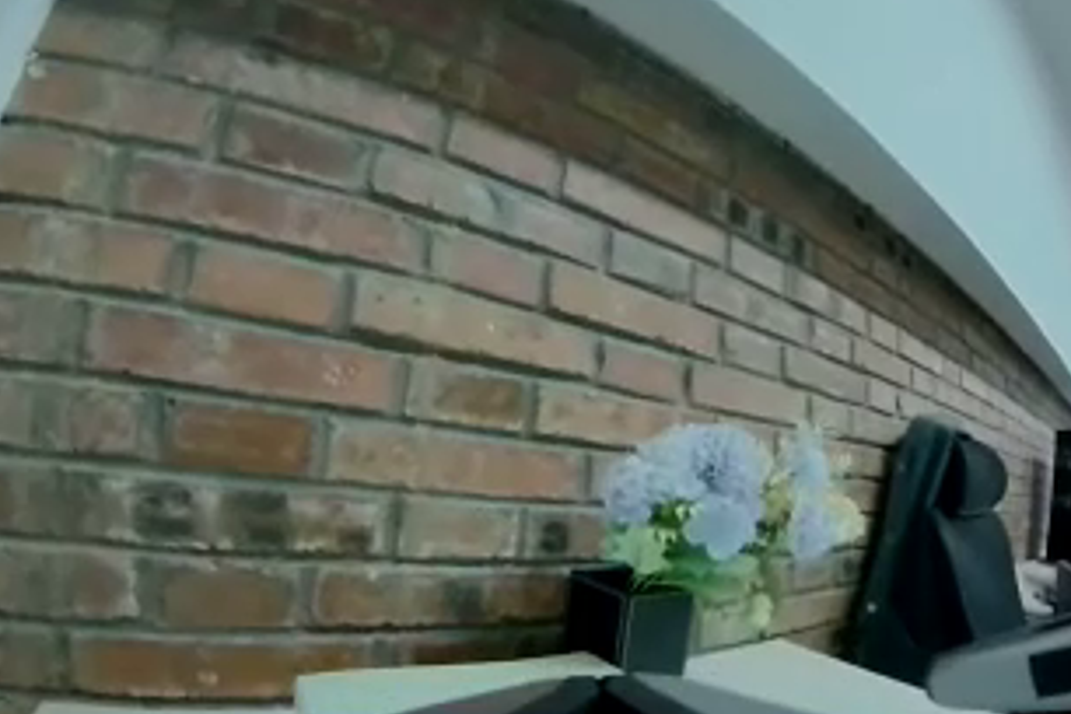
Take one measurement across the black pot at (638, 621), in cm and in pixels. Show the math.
Physical size ≈ 12.1 cm
Opposite edges: (565, 597), (690, 644)
Size in the image = sqrt((690 - 565)^2 + (644 - 597)^2) = 134 px
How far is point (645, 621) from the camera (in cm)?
42.5
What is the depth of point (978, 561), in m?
0.706
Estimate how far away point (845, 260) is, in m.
0.776
